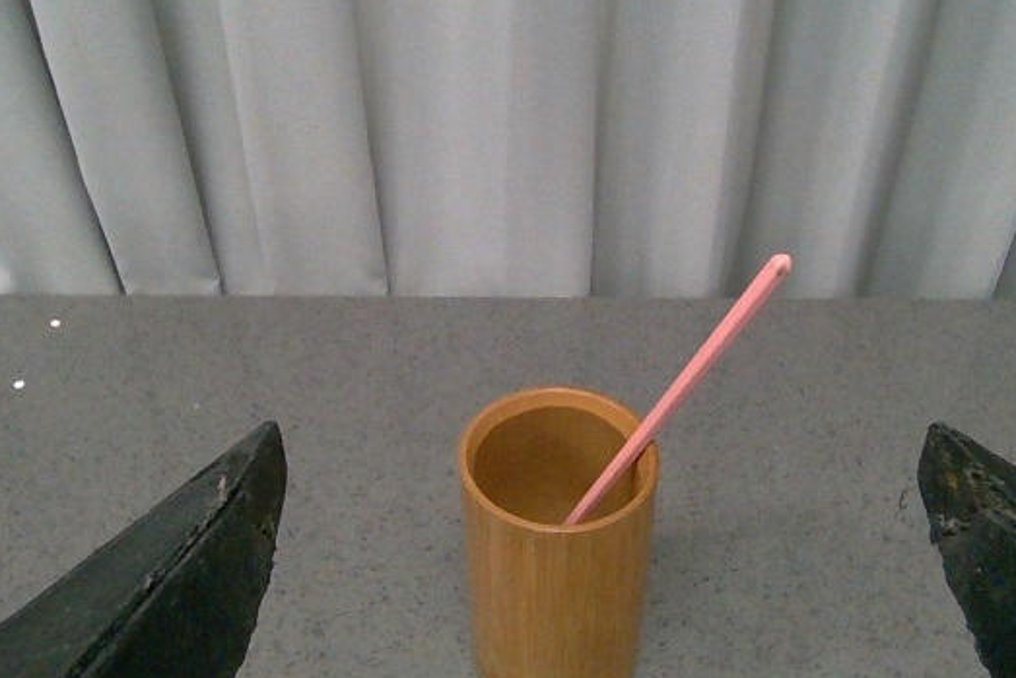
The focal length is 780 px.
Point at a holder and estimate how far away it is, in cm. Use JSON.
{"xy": [560, 558], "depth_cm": 28.3}
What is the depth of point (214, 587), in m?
0.081
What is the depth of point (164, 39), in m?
0.558
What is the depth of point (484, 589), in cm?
31.5
